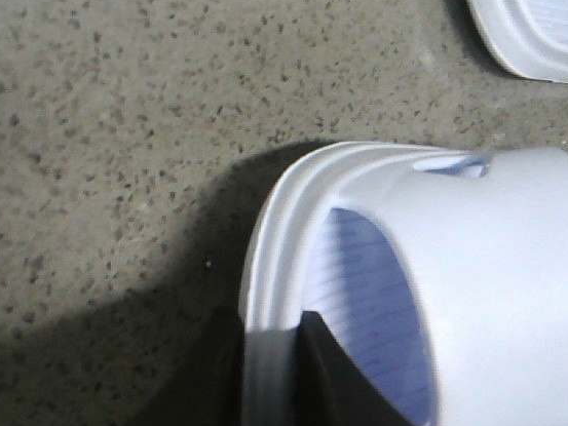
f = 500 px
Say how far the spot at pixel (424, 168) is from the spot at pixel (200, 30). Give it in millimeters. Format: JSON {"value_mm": 79}
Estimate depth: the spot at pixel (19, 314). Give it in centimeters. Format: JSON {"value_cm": 11.3}
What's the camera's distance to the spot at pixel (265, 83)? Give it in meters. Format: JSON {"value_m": 0.165}
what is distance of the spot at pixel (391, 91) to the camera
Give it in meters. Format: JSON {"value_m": 0.205}
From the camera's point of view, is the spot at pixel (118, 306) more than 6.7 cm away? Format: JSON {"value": true}
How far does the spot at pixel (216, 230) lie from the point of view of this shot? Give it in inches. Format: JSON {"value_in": 5.8}
